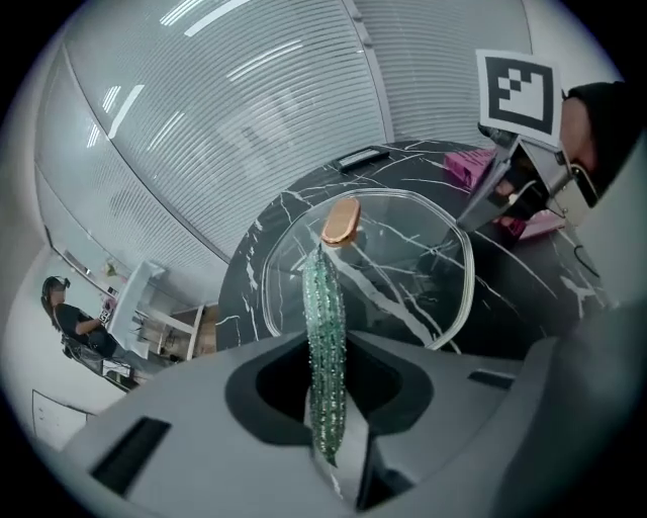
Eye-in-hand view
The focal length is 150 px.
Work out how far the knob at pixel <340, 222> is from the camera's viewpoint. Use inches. I'd estimate 6.2 in.
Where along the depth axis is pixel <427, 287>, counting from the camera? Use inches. About 5.7 in.
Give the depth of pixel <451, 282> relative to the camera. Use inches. 5.4 in from the camera.
